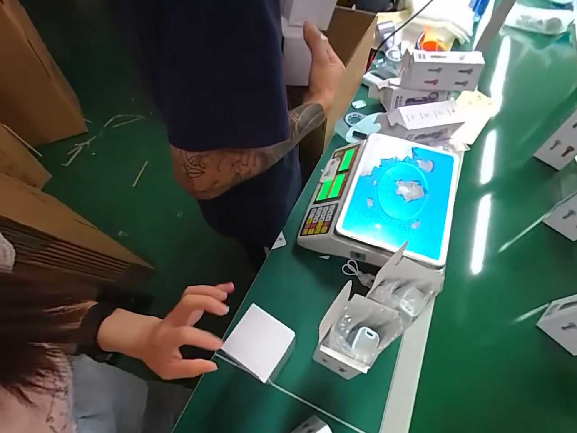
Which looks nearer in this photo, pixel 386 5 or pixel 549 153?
pixel 549 153

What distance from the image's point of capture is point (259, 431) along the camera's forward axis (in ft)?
1.598

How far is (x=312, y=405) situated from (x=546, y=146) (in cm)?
82.0

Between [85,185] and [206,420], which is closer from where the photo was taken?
[206,420]

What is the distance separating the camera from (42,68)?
1375 millimetres

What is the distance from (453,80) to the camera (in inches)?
29.65

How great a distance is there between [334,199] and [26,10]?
1874 mm

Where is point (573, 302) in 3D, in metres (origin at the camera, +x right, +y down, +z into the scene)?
(0.494, 0.149, 0.523)

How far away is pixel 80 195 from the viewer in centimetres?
159.7

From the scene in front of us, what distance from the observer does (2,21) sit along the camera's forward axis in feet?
3.997

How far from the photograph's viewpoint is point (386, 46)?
1014 millimetres

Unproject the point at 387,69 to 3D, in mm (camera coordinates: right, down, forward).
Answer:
(310, -460, 945)

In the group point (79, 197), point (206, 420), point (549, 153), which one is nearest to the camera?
point (206, 420)

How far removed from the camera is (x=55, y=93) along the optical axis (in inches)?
56.92

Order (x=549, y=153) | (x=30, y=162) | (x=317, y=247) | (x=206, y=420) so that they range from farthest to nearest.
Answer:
1. (x=30, y=162)
2. (x=549, y=153)
3. (x=317, y=247)
4. (x=206, y=420)

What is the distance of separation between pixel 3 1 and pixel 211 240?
1263mm

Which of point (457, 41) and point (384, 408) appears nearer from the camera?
point (384, 408)

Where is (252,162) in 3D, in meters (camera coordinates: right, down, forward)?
(-0.048, -0.071, 0.399)

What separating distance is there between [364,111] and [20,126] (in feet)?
5.392

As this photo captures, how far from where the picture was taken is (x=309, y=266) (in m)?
0.632

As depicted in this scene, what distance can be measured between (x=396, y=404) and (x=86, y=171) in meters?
1.817

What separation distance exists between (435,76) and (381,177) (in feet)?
1.200

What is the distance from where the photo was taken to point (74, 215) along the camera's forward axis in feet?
4.223
